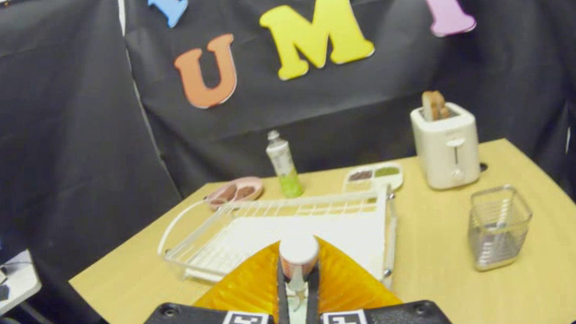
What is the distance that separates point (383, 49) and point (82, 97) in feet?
3.803

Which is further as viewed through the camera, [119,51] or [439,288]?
[119,51]

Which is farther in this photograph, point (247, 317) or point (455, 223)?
point (455, 223)

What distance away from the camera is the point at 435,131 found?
43.9 cm

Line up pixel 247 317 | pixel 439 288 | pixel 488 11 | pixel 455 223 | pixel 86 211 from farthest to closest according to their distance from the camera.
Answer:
1. pixel 86 211
2. pixel 488 11
3. pixel 455 223
4. pixel 439 288
5. pixel 247 317

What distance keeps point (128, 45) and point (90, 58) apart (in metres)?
0.218

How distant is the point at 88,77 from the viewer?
2.583 feet

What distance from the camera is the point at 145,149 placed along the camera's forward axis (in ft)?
3.397

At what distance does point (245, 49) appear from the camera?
809mm

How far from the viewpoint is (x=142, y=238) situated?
0.697 metres

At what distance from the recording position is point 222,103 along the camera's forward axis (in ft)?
3.027

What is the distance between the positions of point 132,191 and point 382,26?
3.910 ft

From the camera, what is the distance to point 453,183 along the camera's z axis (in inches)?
17.84

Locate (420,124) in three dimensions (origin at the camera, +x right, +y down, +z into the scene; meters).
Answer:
(0.279, -0.085, 0.485)

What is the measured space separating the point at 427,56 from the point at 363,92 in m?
0.250

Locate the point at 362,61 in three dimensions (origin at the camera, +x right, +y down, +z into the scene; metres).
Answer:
(0.228, -0.352, 0.707)

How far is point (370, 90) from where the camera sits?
73.6 cm
